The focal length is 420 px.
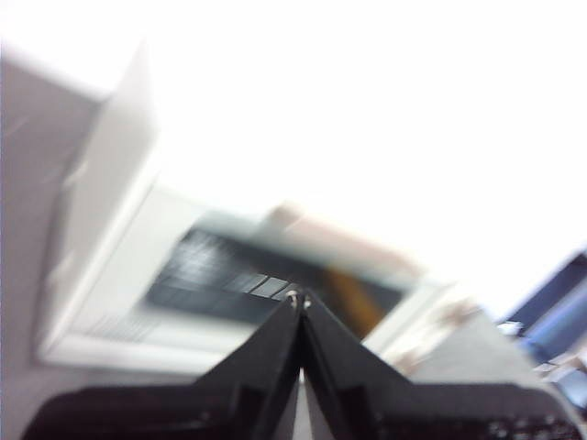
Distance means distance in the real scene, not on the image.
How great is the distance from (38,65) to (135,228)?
498mm

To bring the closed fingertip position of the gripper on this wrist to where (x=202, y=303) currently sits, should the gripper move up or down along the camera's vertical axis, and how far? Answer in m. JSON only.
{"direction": "down", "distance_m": 0.030}

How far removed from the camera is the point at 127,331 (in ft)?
0.954

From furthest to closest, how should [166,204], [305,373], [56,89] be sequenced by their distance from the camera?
[56,89] → [166,204] → [305,373]

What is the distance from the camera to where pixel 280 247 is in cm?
29.0

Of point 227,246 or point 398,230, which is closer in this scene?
point 227,246

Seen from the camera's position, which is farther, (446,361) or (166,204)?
(446,361)

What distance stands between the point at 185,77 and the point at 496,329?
98.1 centimetres

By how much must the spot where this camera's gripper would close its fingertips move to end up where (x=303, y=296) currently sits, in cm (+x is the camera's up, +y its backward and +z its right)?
(0.7, 0.0, 0.0)

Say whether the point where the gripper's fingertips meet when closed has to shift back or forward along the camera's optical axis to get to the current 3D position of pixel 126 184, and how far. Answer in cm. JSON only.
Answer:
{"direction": "forward", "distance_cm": 9.8}

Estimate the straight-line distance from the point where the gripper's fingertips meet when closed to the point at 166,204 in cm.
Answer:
14.0

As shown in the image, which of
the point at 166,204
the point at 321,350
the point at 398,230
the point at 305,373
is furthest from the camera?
the point at 398,230

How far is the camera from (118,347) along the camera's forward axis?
0.296 meters

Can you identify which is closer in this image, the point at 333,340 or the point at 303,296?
the point at 333,340

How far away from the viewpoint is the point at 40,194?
406 mm

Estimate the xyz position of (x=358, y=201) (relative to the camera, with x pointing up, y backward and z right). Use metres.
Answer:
(0.016, -0.334, 0.046)

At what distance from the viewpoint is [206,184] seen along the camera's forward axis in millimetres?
235

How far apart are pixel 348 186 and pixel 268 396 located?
0.269 metres

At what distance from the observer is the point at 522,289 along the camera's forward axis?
62.78 inches

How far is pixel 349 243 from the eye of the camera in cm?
31.5

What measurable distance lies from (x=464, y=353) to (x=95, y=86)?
77.0 cm

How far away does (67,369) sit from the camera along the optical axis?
295mm

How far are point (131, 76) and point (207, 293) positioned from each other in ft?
0.595

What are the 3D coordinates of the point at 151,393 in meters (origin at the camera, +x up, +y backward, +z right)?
(-0.023, -0.056, -0.020)

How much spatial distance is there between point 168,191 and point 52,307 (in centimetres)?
11.1

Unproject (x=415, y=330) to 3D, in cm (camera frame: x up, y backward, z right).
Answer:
(-10.9, -41.4, 11.3)

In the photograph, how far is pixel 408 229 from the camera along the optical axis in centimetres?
36.9
